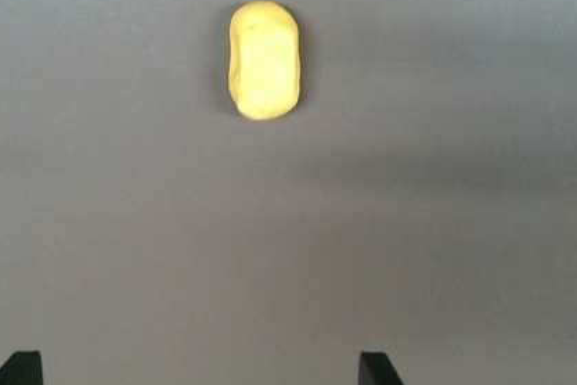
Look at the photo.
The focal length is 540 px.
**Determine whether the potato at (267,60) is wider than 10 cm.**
nope

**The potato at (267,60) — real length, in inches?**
approx. 3.6 in

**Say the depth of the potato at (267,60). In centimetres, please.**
approx. 40.9 cm

